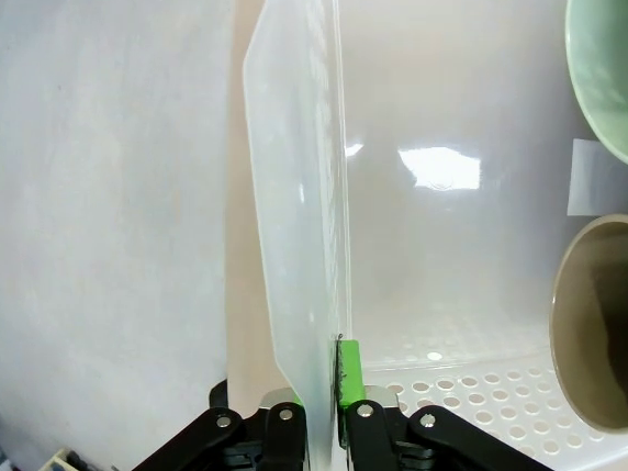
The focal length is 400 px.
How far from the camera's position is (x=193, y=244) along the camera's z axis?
4.328ft

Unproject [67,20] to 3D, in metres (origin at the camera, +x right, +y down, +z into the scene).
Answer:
(-0.992, -0.874, 1.214)

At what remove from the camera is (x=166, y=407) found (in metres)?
1.638

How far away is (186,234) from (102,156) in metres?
0.463

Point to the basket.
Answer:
[299, 198]

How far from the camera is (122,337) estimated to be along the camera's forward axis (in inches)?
61.97

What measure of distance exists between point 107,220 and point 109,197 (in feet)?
0.317

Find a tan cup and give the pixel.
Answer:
[617, 318]

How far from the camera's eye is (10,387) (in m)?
2.189

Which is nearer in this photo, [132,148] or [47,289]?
[132,148]

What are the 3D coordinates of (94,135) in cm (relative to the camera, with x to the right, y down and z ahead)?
(-82.8, -38.3, 131.7)

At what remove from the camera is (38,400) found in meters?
2.074

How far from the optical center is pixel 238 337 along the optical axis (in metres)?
0.270

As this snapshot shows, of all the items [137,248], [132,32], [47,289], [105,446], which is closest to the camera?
[132,32]

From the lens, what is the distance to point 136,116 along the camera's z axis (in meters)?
1.243

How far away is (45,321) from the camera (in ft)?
5.721

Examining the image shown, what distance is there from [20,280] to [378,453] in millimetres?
2291

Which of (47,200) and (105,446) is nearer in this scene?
(47,200)

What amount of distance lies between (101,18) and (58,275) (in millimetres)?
1149
